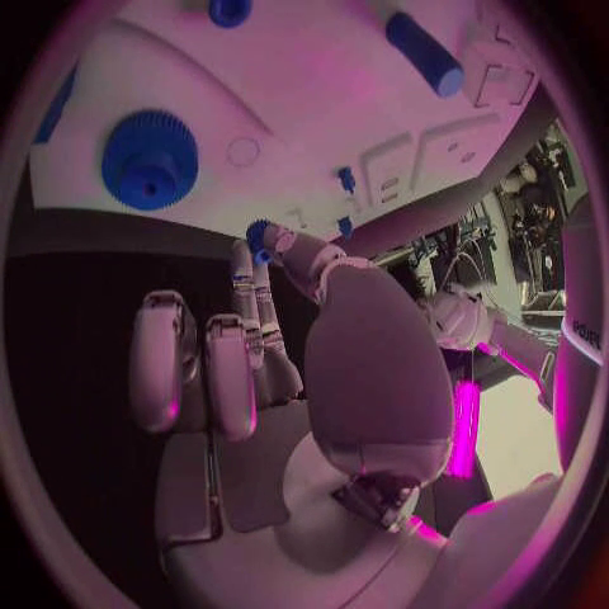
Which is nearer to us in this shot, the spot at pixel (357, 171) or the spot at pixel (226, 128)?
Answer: the spot at pixel (226, 128)
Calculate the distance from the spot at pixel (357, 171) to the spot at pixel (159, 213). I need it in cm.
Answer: 19.3 centimetres
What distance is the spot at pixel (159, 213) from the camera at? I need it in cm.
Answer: 10.9 centimetres
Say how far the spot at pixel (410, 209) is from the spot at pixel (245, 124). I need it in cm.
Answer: 35.3 centimetres
